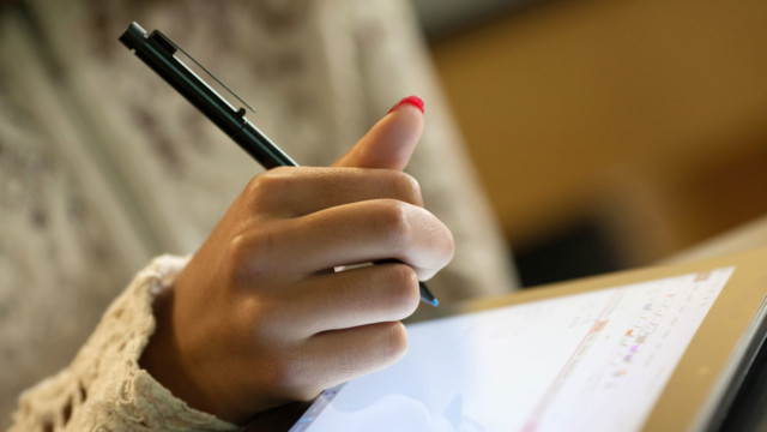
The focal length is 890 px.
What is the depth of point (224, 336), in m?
0.275
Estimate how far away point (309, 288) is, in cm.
26.0
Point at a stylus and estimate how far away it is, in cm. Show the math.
Position in the image: (211, 102)
Edge pixels: (130, 28), (436, 304)
Size in pixels = sqrt((436 - 130)**2 + (304 - 28)**2) = 412 px
True size ~ 13.6 cm
Depth = focal length * true size / size in pixels = 890 * 13.6 / 412 = 29.4 cm
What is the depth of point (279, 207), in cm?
27.2
